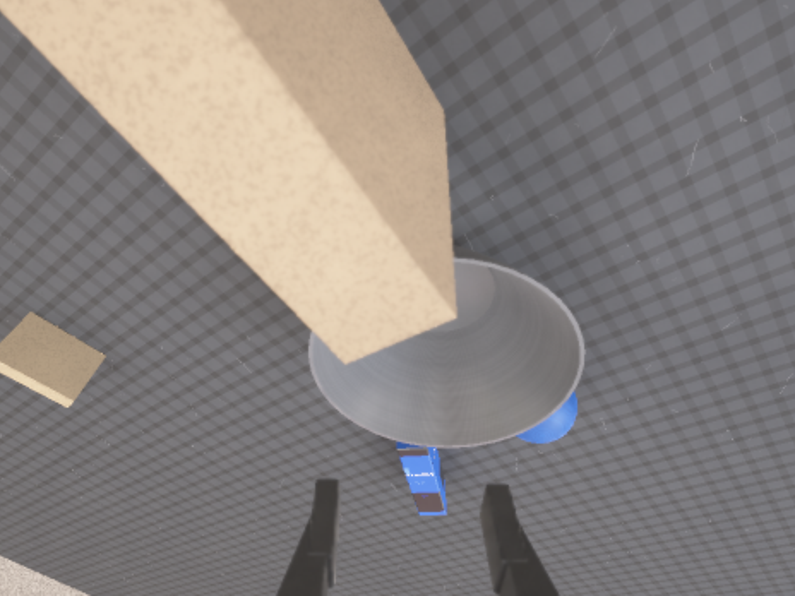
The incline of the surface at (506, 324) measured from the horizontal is 60°.
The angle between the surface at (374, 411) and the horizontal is 64°.
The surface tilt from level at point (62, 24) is 0°.
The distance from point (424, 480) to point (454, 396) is 4.0 inches.
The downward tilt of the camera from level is 51°.
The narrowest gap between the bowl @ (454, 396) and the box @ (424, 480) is 2.3 inches.
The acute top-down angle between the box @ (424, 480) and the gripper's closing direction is 76°.
